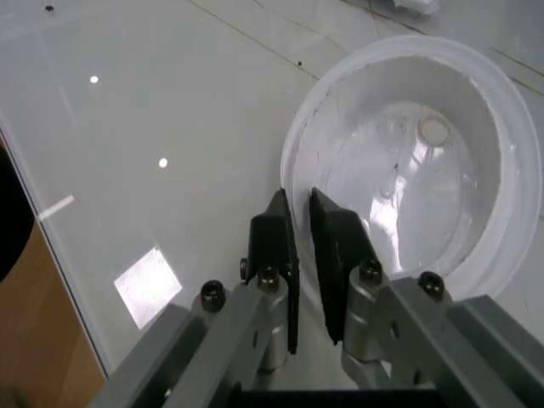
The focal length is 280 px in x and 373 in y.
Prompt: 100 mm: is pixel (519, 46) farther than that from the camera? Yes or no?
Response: yes

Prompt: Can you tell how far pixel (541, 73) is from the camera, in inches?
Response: The camera is 8.4 in from pixel (541, 73).

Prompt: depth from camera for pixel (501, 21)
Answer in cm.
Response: Close to 24.9 cm.

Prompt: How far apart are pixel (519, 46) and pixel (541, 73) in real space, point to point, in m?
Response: The distance is about 0.028 m.

